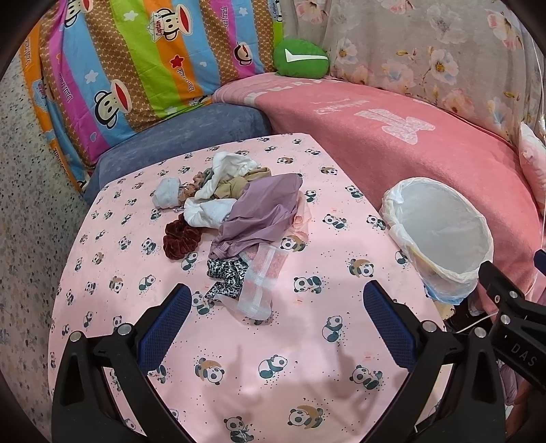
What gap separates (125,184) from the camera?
1.532ft

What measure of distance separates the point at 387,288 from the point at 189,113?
107.1 cm

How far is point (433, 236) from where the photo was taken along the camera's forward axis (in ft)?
1.35

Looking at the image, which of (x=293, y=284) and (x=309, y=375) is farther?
(x=293, y=284)

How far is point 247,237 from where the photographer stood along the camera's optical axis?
25.9 centimetres

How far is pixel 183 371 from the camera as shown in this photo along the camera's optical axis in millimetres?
179

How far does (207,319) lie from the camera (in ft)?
0.74

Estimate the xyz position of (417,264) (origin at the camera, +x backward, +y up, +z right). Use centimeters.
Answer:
(-24.7, -5.8, 19.8)

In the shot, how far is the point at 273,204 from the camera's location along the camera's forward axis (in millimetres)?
267

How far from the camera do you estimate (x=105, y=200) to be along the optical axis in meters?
0.43

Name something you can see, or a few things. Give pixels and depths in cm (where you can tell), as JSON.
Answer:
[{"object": "green cushion", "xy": [300, 57], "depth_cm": 96.7}, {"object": "mauve garment", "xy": [262, 211], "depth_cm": 25.6}, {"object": "panda-print cloth", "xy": [238, 357], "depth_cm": 19.4}, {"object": "striped monkey-print blanket", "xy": [136, 68]}, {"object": "small grey-white roll", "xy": [167, 194], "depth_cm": 34.6}, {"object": "bin", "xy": [440, 232], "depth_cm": 39.4}]

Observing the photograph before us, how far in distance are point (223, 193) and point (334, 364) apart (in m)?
0.29

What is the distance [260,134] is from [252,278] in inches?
28.65

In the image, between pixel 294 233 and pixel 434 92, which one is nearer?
pixel 294 233

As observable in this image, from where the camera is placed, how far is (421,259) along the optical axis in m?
0.24

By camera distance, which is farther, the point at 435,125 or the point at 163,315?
the point at 435,125

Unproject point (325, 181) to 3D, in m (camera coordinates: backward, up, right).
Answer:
(-0.388, 0.080, 0.091)

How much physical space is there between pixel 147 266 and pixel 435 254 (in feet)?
2.01
